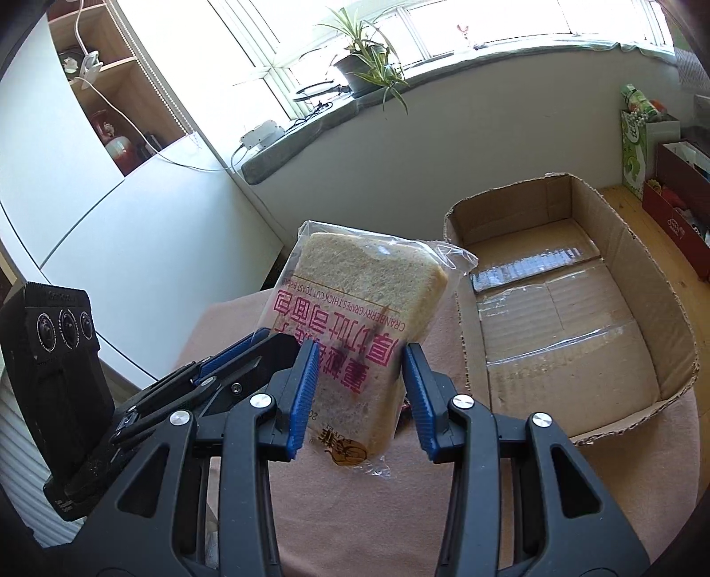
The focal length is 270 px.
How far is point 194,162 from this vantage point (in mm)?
652

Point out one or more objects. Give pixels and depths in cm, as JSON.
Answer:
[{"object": "bagged bread", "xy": [361, 328], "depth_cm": 11.6}, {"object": "empty cardboard box", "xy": [573, 320], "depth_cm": 18.6}]

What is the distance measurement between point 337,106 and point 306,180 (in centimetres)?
23.3

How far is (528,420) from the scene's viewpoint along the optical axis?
2.47 inches

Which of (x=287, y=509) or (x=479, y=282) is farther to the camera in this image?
(x=479, y=282)

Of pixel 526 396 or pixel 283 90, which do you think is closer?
pixel 526 396

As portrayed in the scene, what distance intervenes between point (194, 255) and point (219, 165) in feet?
1.05

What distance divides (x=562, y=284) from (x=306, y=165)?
0.69 m

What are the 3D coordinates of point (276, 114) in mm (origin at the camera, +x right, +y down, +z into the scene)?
(-414, -860, 1189)

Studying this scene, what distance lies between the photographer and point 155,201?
1.750ft

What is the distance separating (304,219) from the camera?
0.85 metres

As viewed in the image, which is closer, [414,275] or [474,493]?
[474,493]

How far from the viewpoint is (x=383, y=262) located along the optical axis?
121 millimetres

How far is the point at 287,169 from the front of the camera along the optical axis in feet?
2.39

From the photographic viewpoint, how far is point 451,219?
285 mm

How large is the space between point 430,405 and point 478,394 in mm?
105

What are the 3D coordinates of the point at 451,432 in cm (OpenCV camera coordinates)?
(2.8, 4.5, 6.8)

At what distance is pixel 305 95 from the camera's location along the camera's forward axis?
0.96 metres
